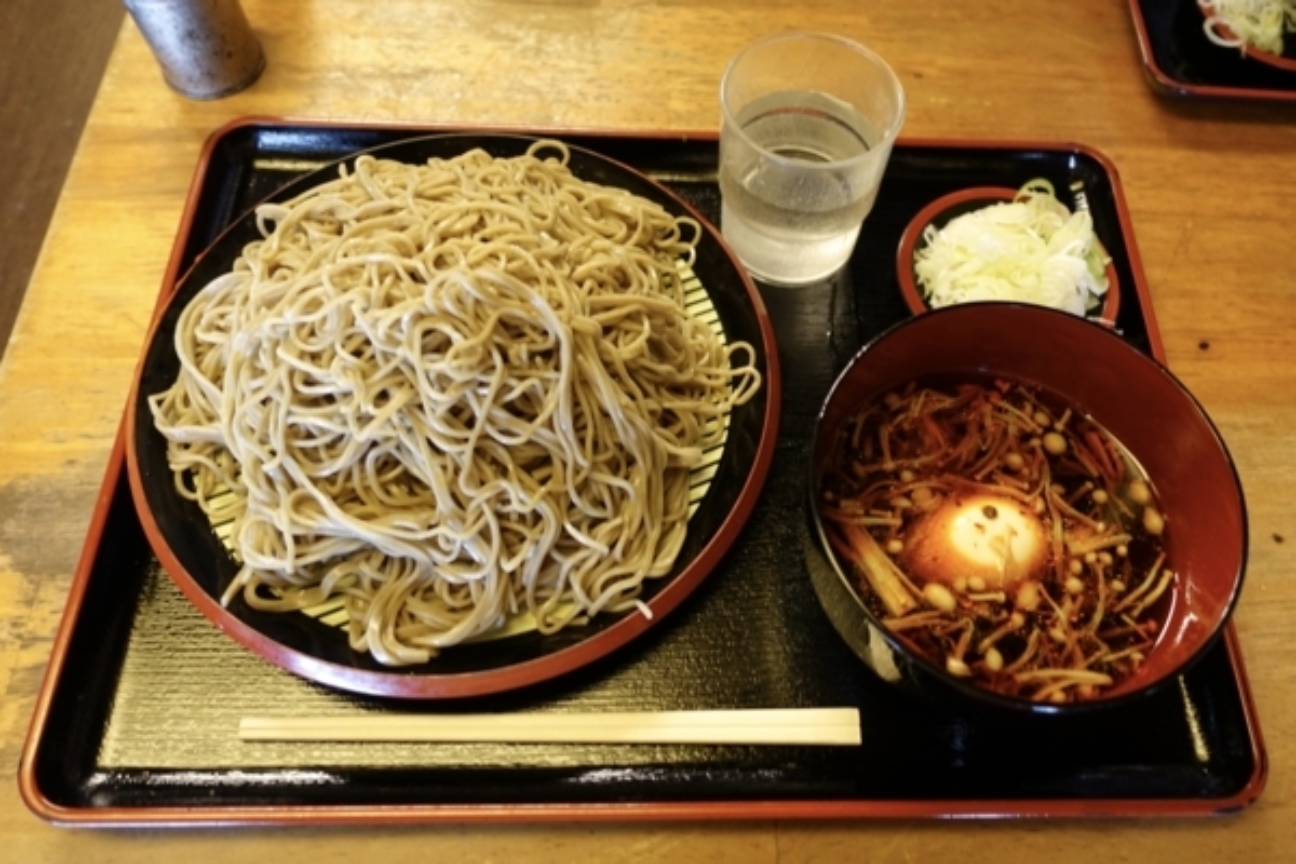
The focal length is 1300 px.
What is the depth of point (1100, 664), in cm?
41.0
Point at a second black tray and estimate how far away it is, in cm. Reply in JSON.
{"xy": [703, 657], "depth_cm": 44.0}
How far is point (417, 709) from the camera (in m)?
0.421
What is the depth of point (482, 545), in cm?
42.6
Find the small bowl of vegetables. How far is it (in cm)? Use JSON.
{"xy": [1007, 253], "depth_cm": 51.0}
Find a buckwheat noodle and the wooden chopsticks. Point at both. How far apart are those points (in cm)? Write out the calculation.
Buckwheat noodle: pixel (452, 398), depth ≈ 41.8 cm
Wooden chopsticks: pixel (575, 726), depth ≈ 42.1 cm
Gap in the image plane ≈ 11.3 cm
Depth gap = 42.1 - 41.8 = 0.3 cm
Straight-line distance = √(gap in the image plane² + depth gap²) = √(11.3² + 0.3²) = 11.3 cm
